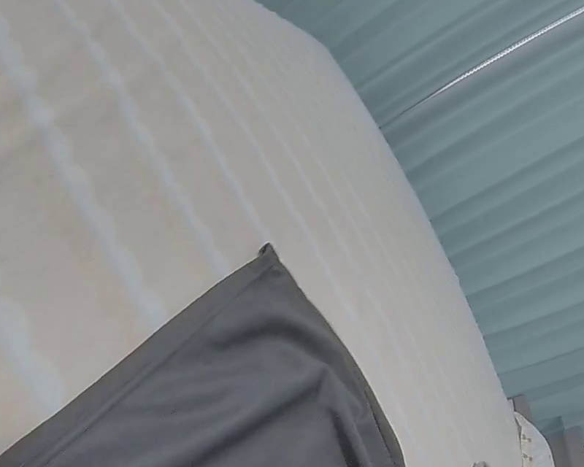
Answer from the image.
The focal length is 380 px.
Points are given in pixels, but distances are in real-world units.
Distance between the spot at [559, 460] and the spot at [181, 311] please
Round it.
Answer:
Around 190cm
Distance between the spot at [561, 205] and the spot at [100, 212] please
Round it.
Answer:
Around 167cm
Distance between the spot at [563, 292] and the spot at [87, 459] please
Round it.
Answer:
Around 179cm
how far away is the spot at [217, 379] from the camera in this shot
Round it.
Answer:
Around 21cm
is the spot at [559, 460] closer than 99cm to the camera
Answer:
Nope
